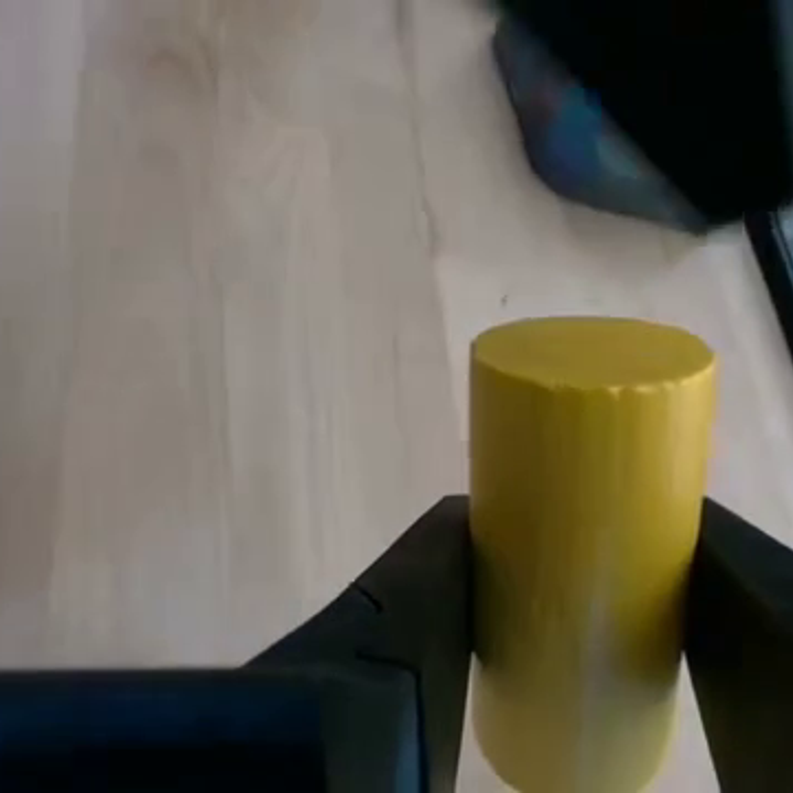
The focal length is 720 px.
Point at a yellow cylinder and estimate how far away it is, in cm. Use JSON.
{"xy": [591, 384], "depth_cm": 7.6}
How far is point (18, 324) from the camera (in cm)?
19.9
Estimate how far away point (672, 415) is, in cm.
7.9
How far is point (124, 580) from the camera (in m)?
0.192
